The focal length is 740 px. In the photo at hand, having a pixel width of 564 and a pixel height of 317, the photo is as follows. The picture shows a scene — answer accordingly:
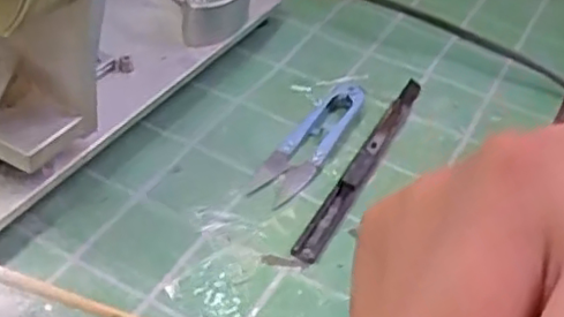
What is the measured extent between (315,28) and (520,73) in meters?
0.129

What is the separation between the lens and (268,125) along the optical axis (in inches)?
15.56

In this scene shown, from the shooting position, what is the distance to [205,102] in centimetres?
40.8

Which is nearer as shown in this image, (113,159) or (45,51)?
(45,51)

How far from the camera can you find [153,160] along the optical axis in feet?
1.190

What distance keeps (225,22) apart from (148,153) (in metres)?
0.094

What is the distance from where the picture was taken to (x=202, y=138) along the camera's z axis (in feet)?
1.247

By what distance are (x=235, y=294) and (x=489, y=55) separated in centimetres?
25.8

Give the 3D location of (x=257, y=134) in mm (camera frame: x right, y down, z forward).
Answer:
(-13, -13, 389)

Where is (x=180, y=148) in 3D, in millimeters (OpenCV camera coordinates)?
(-51, -5, 371)

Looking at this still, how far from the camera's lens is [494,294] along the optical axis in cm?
13.9

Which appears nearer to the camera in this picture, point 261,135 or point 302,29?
point 261,135

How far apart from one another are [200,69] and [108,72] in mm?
50

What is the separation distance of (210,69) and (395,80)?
0.360 ft

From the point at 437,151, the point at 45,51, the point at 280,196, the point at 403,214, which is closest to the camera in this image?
the point at 403,214

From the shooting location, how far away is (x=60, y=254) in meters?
0.307

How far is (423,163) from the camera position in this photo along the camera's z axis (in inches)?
15.70

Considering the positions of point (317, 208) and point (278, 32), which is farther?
point (278, 32)

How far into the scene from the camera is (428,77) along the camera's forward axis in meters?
0.453

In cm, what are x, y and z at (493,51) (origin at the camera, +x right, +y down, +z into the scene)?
(13.2, -6.7, 48.1)

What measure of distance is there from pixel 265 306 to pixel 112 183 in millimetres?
96

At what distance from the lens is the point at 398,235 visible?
0.175 m

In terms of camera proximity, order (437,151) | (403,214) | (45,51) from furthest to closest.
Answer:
1. (437,151)
2. (45,51)
3. (403,214)
